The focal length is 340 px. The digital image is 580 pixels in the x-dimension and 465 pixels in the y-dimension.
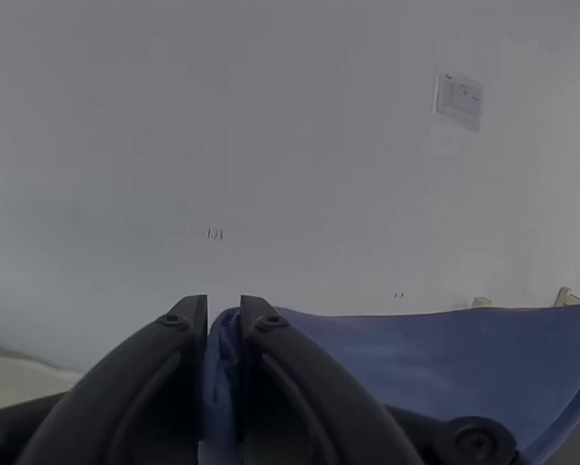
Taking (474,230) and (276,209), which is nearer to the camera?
(276,209)

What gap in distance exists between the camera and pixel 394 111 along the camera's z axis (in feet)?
2.92

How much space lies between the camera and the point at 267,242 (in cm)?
88.2

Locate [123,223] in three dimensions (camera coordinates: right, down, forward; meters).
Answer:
(-0.396, -0.011, 0.759)

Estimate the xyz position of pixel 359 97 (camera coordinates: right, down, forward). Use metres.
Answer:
(0.193, -0.345, 0.846)

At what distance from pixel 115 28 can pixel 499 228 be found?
1.38m

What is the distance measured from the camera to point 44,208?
691mm

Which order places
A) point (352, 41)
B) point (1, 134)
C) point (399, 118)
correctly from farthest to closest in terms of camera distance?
point (399, 118) > point (352, 41) > point (1, 134)

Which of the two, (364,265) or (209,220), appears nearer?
(209,220)

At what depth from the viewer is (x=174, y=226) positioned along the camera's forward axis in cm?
79.8

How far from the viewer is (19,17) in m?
0.53

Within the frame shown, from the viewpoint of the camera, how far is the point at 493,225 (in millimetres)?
1136

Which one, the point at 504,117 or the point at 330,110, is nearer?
the point at 330,110

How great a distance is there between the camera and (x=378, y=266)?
1011 mm

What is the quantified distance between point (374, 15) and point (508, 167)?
0.73 m

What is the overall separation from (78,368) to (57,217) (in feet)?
1.50

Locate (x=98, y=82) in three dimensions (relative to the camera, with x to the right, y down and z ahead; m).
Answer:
(-0.436, -0.332, 0.644)

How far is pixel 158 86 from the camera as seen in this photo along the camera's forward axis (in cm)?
69.0

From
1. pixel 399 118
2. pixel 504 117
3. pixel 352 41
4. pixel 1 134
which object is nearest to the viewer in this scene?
pixel 1 134

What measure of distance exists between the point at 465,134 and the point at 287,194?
61.9 centimetres

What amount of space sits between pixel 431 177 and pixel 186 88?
74.4 cm

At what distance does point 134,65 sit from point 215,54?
0.20 m

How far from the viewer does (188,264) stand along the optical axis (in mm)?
836
